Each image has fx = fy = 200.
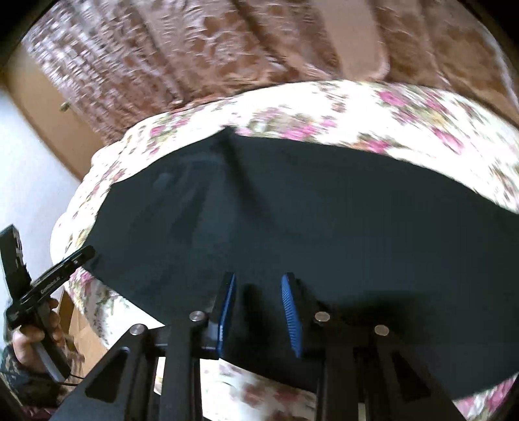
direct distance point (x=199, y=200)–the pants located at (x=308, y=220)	11.6 centimetres
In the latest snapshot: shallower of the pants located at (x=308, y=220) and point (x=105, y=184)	the pants located at (x=308, y=220)
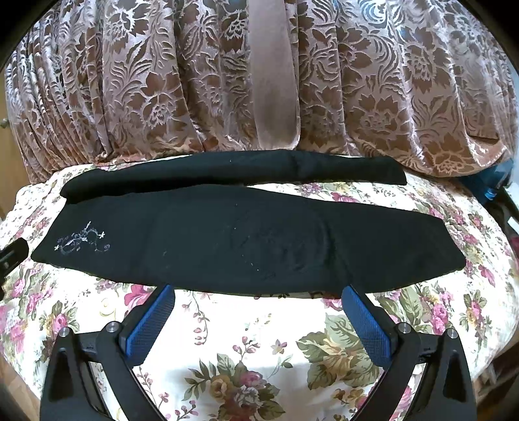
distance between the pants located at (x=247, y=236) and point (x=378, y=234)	20.2 centimetres
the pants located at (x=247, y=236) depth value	25.9 centimetres
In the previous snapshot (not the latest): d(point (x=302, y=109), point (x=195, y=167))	20.6 centimetres
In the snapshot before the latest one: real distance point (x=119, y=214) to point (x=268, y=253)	27.2 centimetres
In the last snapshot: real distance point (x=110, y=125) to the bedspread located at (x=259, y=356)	65.5 centimetres
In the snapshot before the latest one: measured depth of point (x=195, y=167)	23.4 centimetres
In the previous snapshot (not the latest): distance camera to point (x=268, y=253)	15.1 centimetres
